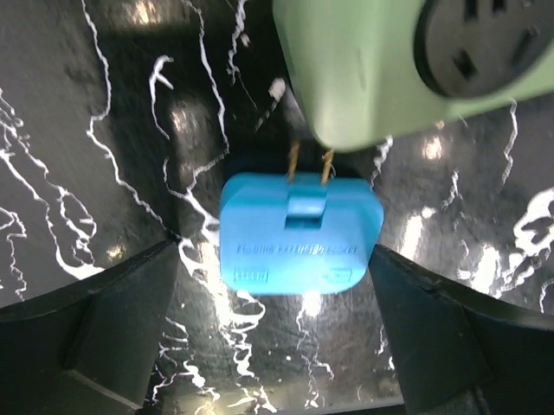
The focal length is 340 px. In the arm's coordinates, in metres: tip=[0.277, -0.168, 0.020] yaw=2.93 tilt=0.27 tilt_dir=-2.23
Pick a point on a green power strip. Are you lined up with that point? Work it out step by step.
Green power strip: pixel (362, 92)
Going straight down, the gripper lands at: (273, 254)
Error right in the image ≈ 0.020 m
Error up in the image ≈ 0.077 m
Image right, in the arm's axes = (cos(yaw), sin(yaw)) = (cos(2.93), sin(2.93)) = (-0.978, 0.210)
Image up, in the arm's axes = (-sin(yaw), cos(yaw)) = (-0.210, -0.978)
Move = error right × image right + error up × image up = 0.020 × (-0.978, 0.210) + 0.077 × (-0.210, -0.978) = (-0.036, -0.071) m
Target = tip + move = (0.277, -0.168) + (-0.036, -0.071) = (0.241, -0.239) m
Length of the move = √((-0.036)² + (-0.071)²) = 0.080 m
Lined up (within 0.02 m)? 0.080 ≥ 0.02, so no
